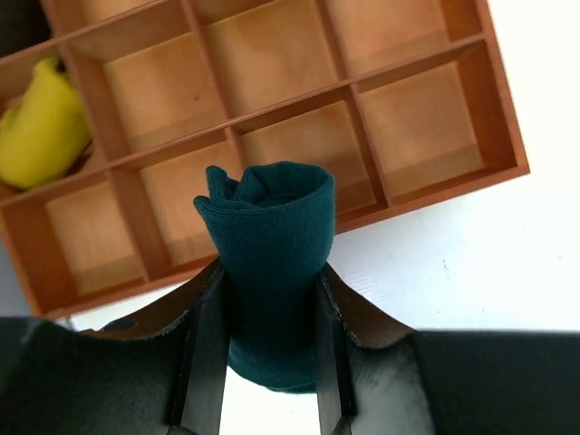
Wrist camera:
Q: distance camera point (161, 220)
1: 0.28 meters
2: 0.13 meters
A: 1
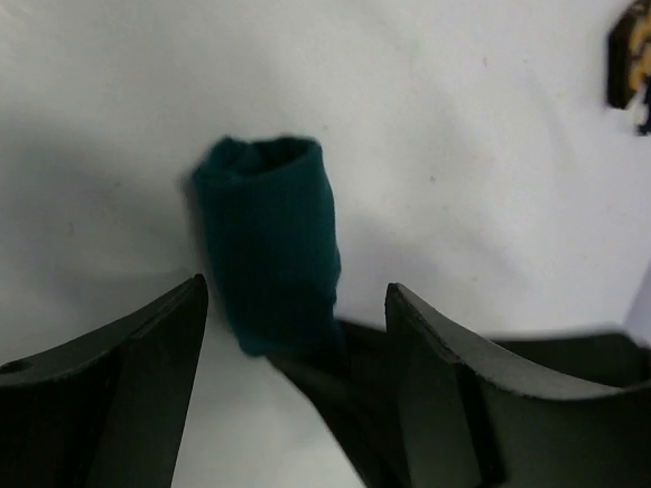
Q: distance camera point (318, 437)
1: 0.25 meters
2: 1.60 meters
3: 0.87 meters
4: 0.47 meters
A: 1
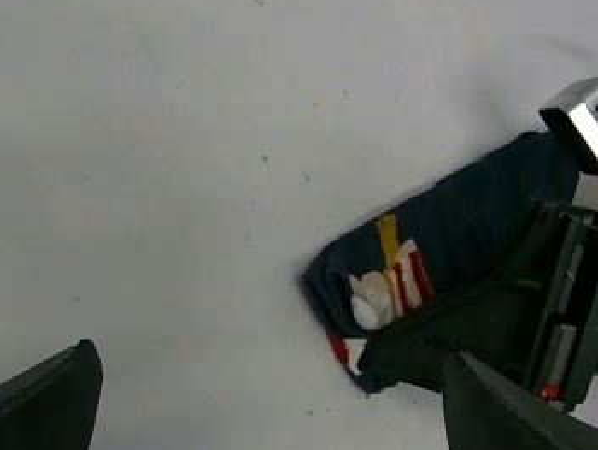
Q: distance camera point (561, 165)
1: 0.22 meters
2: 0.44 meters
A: 2
